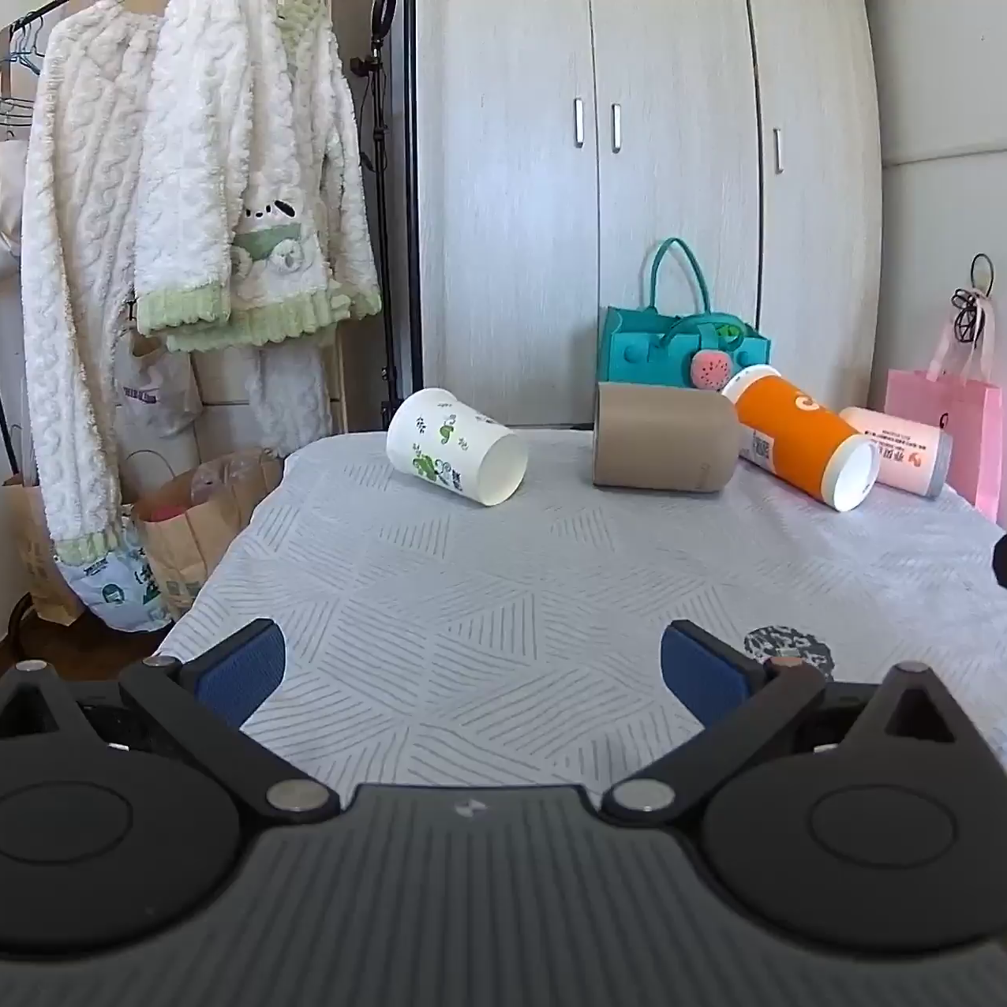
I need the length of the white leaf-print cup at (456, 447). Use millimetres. 102 millimetres.
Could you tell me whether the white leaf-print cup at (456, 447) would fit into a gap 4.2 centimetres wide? Nope.
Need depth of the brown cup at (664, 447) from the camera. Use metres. 0.392 metres.
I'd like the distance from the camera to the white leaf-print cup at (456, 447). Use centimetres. 38.8 centimetres.
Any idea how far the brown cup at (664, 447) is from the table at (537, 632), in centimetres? 18.4 centimetres.
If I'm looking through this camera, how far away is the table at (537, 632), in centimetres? 27.4 centimetres.
